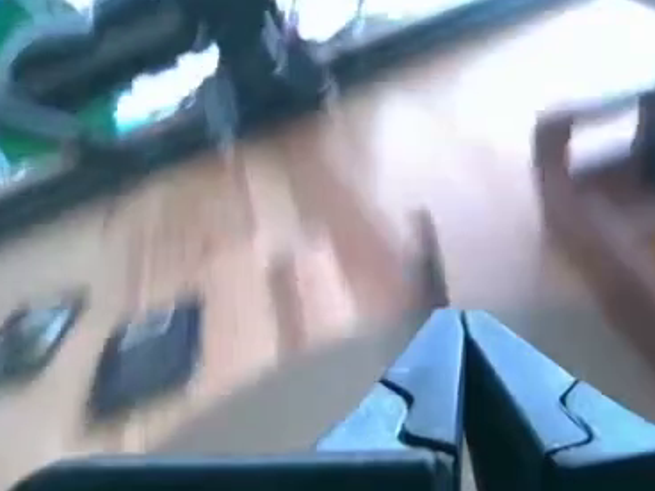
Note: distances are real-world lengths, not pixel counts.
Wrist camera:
Input: Based on this photo, what's the distance between the spot at (606, 121) and the spot at (177, 289)? Answer in a sentence.
Output: The spot at (606, 121) and the spot at (177, 289) are 0.287 m apart.
Input: Work out how much farther the spot at (177, 289) lies from the camera than the spot at (606, 121) does. Answer in a sentence.
Output: The additional distance from the camera to the spot at (177, 289), beyond the spot at (606, 121), is 0.122 m.
Input: Depth to the spot at (394, 73), please. Answer in a sentence.
Output: The camera sees the spot at (394, 73) at a depth of 0.560 m.
Input: distance camera the spot at (203, 392)
Answer in a sentence.
Output: The camera is separated from the spot at (203, 392) by 0.314 m.
Input: What depth does the camera see the spot at (520, 317) at? Answer in a sentence.
Output: The spot at (520, 317) sits 0.268 m from the camera.
Input: Tell me how far into the scene the spot at (460, 148) sits, measured from the camera. Answer in a sentence.
Output: Seen from the camera, the spot at (460, 148) lies at a depth of 0.407 m.
Input: The spot at (520, 317) is how far from the spot at (492, 490)? Answer in a sentence.
Output: The real-world distance between the spot at (492, 490) and the spot at (520, 317) is approximately 0.201 m.
